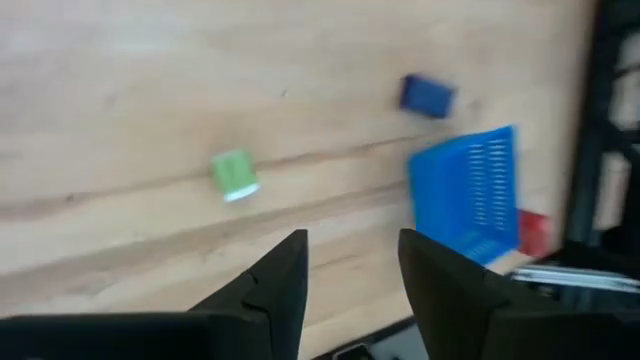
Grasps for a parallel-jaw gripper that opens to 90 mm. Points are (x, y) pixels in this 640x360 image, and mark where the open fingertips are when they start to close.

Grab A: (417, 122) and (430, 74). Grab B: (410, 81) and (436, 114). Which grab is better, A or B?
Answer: A

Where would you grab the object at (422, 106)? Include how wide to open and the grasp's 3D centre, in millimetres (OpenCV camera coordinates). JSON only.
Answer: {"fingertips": [[417, 124], [430, 72]], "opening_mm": 58, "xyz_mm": [113, -95, 361]}

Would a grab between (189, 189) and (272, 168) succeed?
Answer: Yes

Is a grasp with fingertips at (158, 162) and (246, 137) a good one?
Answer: No

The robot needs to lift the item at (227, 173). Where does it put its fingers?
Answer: [[202, 180], [259, 165]]

